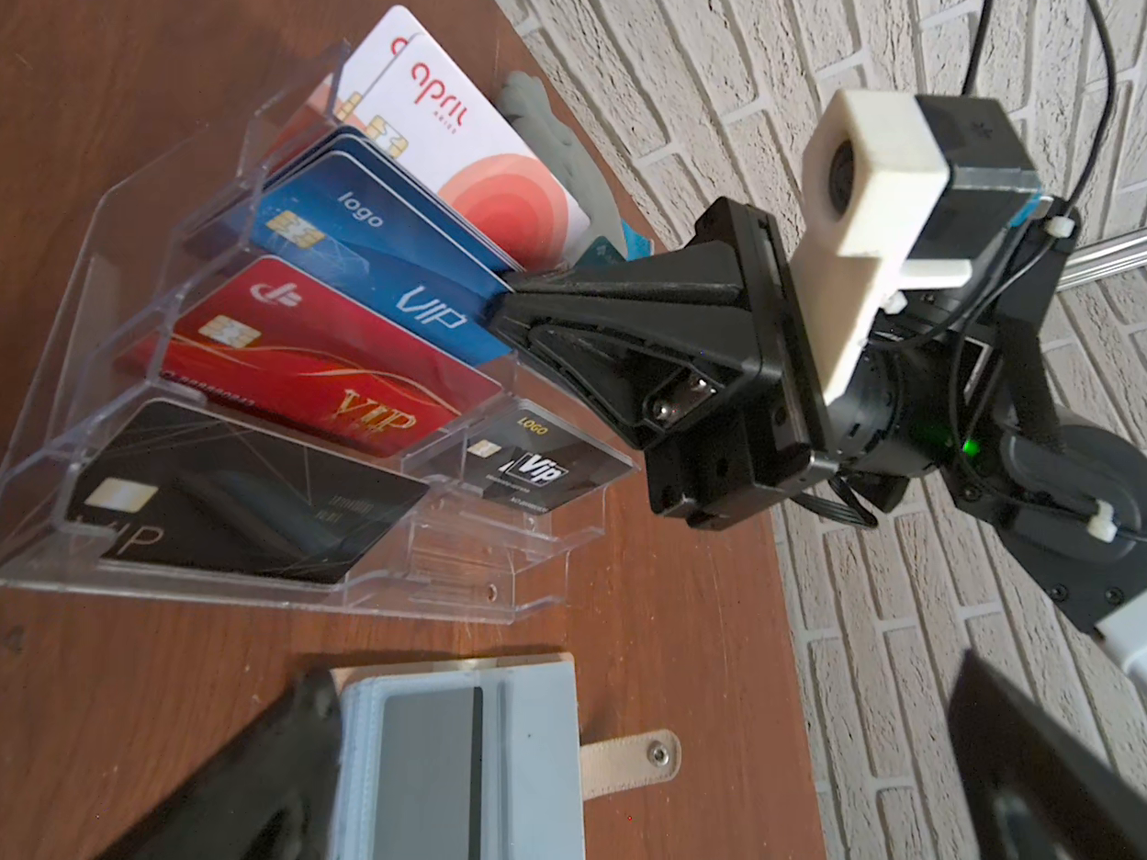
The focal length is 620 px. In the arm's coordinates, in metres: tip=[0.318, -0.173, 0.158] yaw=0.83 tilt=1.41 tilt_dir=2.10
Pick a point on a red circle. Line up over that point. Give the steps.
Red circle: pixel (490, 165)
Going straight down, the gripper lands at: (73, 800)
Gap right in the image ≈ -0.021 m (measured in the arm's xy plane; from this camera angle, the point appears right of the landing spot)
Gap up in the image ≈ 0.142 m
Image right, in the arm's axes = (cos(yaw), sin(yaw)) = (cos(0.83), sin(0.83)) = (0.675, 0.738)
Image up, in the arm's axes = (-sin(yaw), cos(yaw)) = (-0.738, 0.675)
Move = gap right × image right + gap up × image up = -0.021 × (0.675, 0.738) + 0.142 × (-0.738, 0.675) = (-0.119, 0.080) m
Target = tip + move = (0.318, -0.173) + (-0.119, 0.080) = (0.199, -0.093) m
Distance to move = √((-0.119)² + 0.080²) = 0.143 m
Lined up before moving (within 0.02 m)? 0.143 ≥ 0.02, so no
